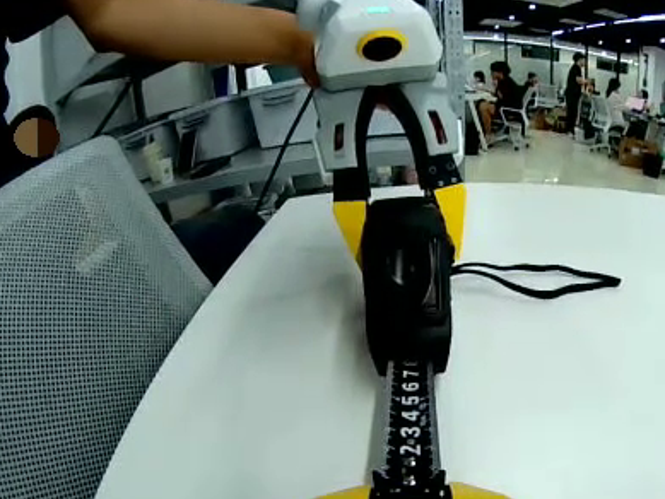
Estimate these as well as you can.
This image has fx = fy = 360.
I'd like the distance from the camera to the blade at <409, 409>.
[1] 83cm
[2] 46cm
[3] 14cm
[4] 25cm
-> [3]
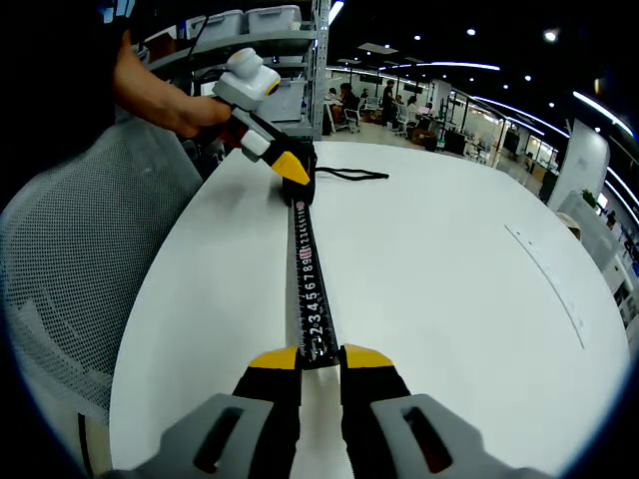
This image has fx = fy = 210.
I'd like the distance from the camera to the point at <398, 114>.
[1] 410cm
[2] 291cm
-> [1]
